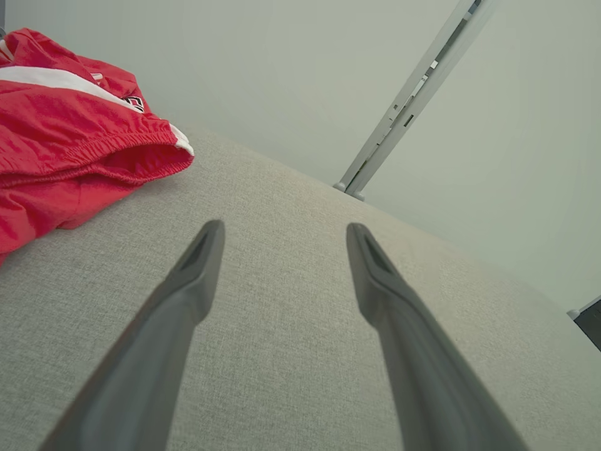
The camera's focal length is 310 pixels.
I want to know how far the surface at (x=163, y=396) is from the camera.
0.061 m.

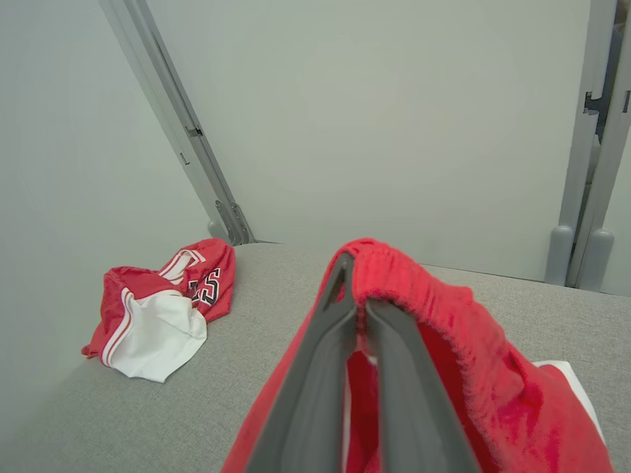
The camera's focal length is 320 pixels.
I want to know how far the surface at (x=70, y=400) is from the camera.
0.432 m.

